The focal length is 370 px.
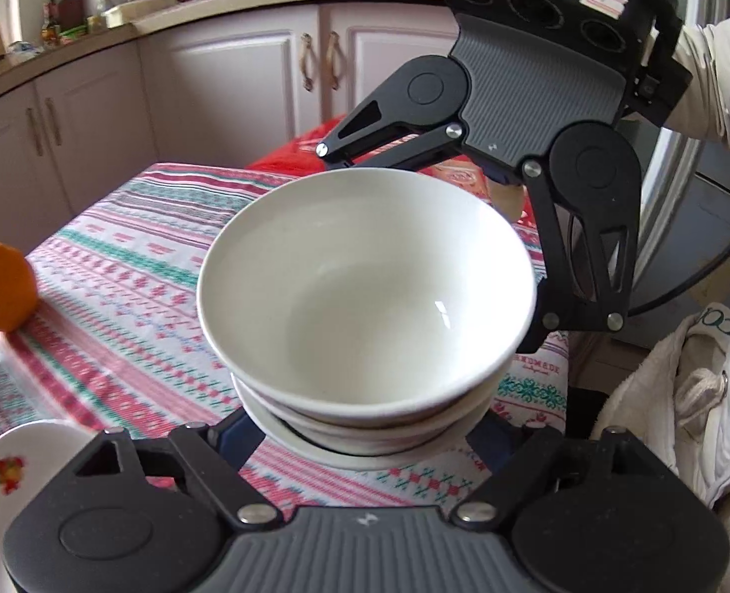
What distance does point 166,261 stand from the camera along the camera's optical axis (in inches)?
12.86

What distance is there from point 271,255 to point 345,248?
0.034m

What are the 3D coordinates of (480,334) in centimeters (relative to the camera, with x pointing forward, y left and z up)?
(13.3, -4.3, -1.4)

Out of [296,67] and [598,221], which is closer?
[598,221]

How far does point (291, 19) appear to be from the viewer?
26.39 inches

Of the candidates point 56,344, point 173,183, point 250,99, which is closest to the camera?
point 56,344

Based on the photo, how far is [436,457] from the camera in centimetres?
19.6

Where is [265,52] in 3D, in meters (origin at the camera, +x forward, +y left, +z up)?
(0.747, 0.243, 0.599)

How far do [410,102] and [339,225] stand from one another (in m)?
0.071

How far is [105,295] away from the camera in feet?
0.951

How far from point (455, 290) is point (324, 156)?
0.097 meters

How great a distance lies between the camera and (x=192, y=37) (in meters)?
0.757

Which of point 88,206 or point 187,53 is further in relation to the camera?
point 88,206

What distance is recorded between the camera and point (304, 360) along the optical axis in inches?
5.58

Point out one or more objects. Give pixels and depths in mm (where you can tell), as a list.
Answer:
- orange fruit (1, 286)
- tabletop (120, 299): 287 mm

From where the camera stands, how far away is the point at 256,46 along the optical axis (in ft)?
2.431

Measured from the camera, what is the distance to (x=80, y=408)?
0.665ft

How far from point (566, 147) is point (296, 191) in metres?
0.115
